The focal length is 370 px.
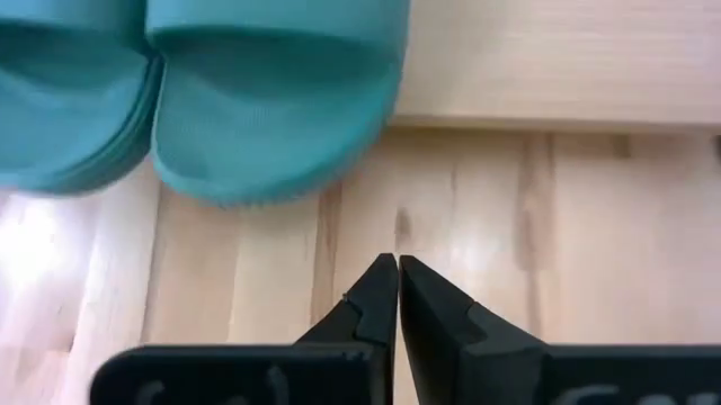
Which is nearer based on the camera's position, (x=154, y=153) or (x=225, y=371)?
(x=225, y=371)

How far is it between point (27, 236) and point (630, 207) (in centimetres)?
34.8

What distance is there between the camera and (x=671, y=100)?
0.540 ft

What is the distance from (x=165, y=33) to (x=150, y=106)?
0.030 m

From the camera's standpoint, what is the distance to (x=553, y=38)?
0.571ft

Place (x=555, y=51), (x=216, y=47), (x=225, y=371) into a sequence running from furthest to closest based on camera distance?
(x=555, y=51)
(x=216, y=47)
(x=225, y=371)

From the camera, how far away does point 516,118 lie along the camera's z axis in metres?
0.167

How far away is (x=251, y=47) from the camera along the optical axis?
133 millimetres

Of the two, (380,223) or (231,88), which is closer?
(231,88)

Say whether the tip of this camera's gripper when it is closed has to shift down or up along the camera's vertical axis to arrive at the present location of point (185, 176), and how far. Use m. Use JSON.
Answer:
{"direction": "up", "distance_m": 0.030}

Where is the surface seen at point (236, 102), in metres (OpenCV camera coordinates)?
(-0.049, -0.040, 0.140)

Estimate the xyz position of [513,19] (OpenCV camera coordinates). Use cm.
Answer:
(7.3, -9.1, 17.7)

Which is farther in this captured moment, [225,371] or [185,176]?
[185,176]

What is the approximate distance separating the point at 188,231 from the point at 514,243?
0.184m

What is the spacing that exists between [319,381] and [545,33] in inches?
7.69

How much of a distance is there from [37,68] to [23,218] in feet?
0.415

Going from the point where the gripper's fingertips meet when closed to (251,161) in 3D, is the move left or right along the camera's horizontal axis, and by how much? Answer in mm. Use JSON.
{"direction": "left", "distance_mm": 53}

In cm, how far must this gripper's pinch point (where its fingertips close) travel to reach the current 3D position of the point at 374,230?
9.5

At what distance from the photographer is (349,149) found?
142 millimetres

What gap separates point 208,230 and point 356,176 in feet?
0.297

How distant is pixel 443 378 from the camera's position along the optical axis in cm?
6.5

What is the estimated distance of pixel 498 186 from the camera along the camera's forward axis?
0.206 m

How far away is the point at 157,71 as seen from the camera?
145mm

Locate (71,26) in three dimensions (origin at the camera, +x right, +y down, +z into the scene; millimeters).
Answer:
(-106, -65, 131)

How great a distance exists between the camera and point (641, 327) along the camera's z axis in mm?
186

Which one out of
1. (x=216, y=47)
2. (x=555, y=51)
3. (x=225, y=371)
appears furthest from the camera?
(x=555, y=51)

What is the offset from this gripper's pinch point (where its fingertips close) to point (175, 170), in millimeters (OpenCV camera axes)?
(-82, -33, 29)
